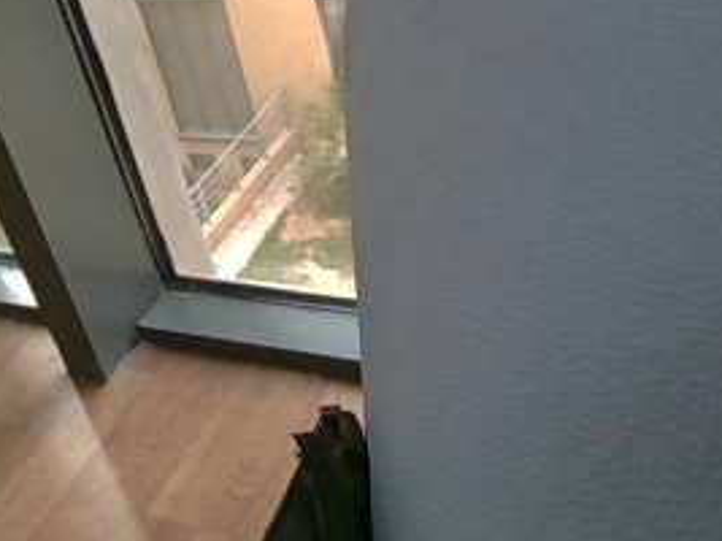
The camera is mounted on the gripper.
As for the spot at column 55, row 98 and the spot at column 520, row 255, the farther away is the spot at column 55, row 98.
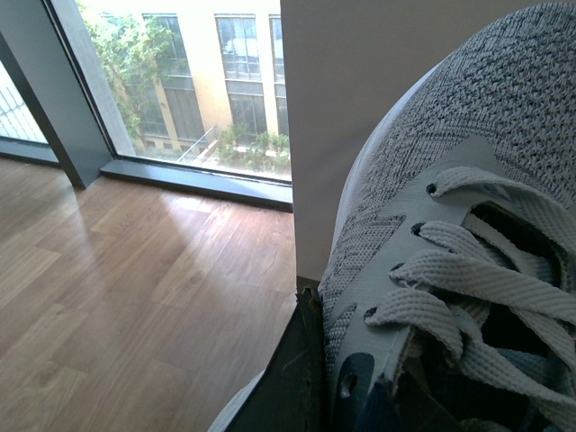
As for the spot at column 495, row 364 and the spot at column 344, row 257, the farther away is the spot at column 344, row 257.
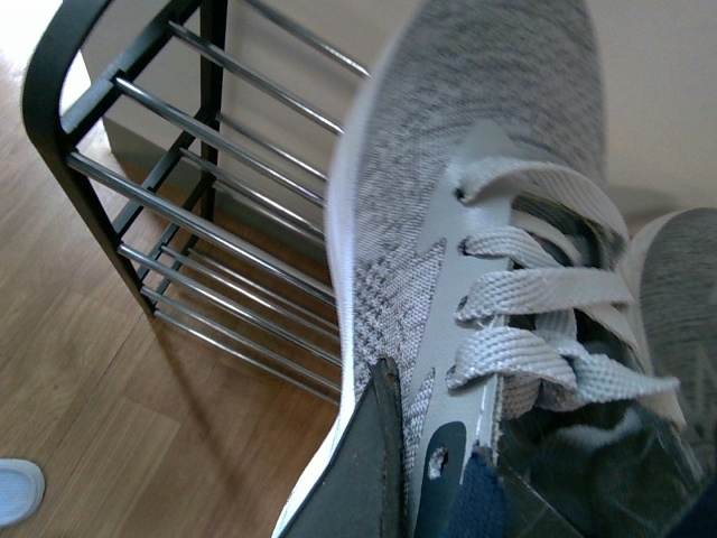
As for the spot at column 52, row 108 and the spot at column 123, row 464, the farther away is the spot at column 123, row 464.
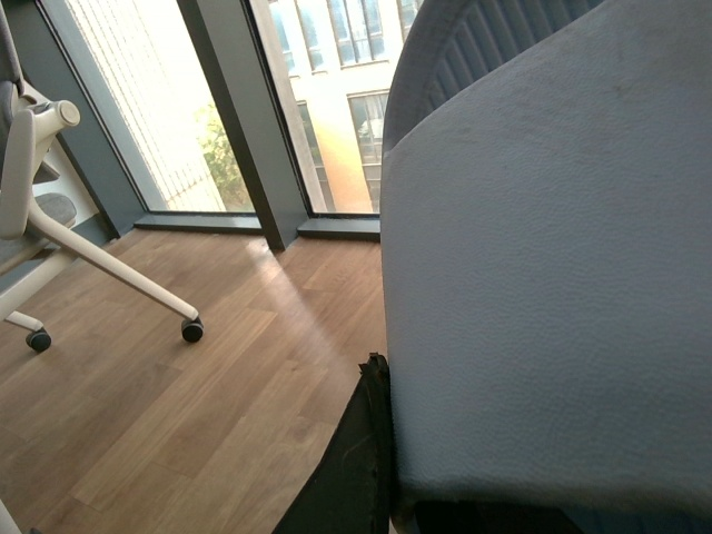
As for the spot at column 102, row 392 and the spot at column 205, row 513, the farther away is the spot at column 102, row 392.
